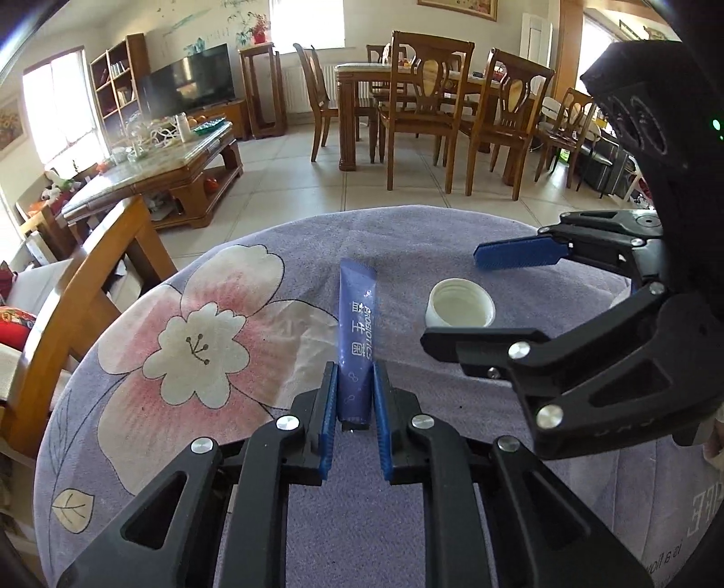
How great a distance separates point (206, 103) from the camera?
88.31 inches

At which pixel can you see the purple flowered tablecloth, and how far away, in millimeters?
(190, 344), 136 millimeters

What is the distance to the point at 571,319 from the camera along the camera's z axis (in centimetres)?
14.1

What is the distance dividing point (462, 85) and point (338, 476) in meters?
1.693

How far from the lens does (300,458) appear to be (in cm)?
6.6

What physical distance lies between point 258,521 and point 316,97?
85.24 inches

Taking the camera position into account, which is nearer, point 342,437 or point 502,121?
point 342,437

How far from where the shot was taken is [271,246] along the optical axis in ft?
0.592

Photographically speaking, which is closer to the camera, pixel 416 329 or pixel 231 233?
pixel 416 329

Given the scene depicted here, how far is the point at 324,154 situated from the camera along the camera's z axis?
6.777ft

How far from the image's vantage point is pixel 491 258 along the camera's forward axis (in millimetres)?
148

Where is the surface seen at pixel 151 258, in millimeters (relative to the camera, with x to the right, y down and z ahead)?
(-715, -158, 777)

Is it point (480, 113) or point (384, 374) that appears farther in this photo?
point (480, 113)

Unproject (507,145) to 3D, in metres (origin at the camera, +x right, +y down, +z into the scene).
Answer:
(0.980, -1.022, 1.394)

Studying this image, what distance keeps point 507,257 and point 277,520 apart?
0.157 meters

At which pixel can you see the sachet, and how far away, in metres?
(356, 339), 0.124 metres

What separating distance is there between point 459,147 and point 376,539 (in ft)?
9.377

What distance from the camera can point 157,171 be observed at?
45.18 inches

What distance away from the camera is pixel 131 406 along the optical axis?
0.109 metres
